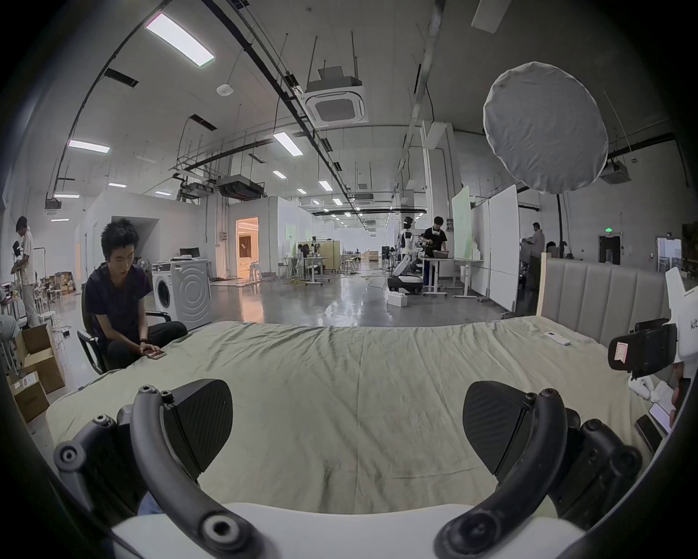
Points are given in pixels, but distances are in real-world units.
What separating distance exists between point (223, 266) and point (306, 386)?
758.5 cm

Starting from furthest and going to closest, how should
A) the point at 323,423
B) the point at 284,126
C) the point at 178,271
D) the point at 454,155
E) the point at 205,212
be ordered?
the point at 205,212
the point at 454,155
the point at 284,126
the point at 178,271
the point at 323,423

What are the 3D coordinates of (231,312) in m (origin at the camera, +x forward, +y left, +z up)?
(3.116, 1.981, -0.547)

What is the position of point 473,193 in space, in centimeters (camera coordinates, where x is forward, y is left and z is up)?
(587.1, -423.3, 295.8)

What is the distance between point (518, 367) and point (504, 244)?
276.3 centimetres

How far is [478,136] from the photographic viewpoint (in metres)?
5.04

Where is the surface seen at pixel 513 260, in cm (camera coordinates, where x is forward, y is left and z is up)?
(223.8, -223.5, 27.2)

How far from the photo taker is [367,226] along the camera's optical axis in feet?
23.64

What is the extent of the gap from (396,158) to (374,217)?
2.35 m

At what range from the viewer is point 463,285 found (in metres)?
4.57

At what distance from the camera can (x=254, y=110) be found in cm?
385.0

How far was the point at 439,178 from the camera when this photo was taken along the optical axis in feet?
17.53

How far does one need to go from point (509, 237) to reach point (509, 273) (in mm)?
512

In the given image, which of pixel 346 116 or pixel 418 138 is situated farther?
pixel 418 138

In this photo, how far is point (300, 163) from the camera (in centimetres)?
660.5

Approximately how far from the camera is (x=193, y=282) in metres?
2.04

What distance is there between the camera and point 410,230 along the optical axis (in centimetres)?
404.1

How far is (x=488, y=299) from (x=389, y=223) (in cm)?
466.1

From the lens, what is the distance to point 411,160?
20.230 ft

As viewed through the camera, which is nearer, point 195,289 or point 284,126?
point 195,289

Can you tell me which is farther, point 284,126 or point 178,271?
point 284,126

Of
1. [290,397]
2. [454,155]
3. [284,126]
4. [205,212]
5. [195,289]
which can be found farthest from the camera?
[205,212]

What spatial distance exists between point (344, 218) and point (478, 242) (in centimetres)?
496.5
